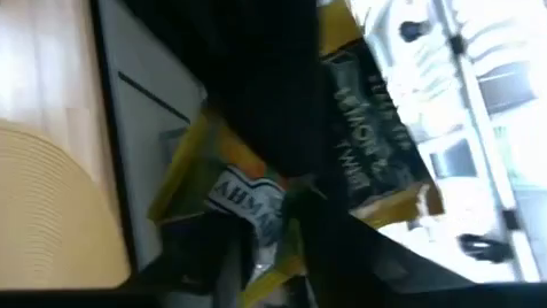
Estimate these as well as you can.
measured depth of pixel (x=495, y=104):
2983 mm
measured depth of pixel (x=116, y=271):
473 mm
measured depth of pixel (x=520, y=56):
2823 mm
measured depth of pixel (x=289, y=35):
79 mm
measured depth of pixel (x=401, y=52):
3882 mm
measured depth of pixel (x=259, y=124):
92 mm
